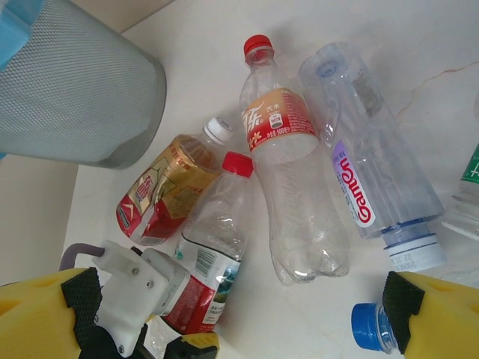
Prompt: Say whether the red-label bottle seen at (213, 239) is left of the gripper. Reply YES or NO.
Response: YES

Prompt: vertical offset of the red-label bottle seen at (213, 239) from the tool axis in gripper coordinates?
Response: 12.1 cm down

